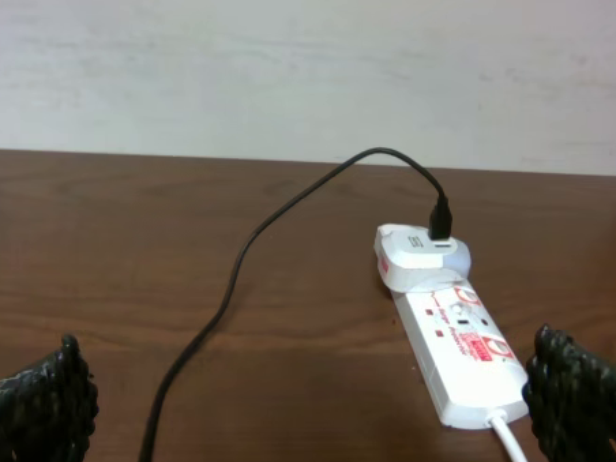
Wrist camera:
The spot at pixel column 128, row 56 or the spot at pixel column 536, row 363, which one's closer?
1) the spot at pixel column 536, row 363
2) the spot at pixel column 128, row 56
1
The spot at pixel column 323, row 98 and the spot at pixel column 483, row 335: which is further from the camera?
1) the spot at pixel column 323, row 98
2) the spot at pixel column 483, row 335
1
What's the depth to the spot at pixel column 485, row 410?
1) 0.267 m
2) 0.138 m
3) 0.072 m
1
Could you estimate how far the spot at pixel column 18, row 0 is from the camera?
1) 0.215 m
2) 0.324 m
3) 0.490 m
3
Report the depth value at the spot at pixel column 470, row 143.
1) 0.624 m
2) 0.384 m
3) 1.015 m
1
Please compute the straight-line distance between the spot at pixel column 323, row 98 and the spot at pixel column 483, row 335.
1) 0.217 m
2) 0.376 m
2
